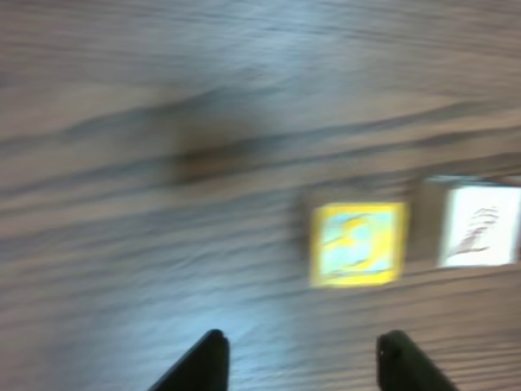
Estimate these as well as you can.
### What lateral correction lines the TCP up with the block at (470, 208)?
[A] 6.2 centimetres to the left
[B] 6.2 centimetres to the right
B

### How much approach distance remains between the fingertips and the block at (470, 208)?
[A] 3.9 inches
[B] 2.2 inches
B

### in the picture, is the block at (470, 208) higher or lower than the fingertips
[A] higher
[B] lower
A

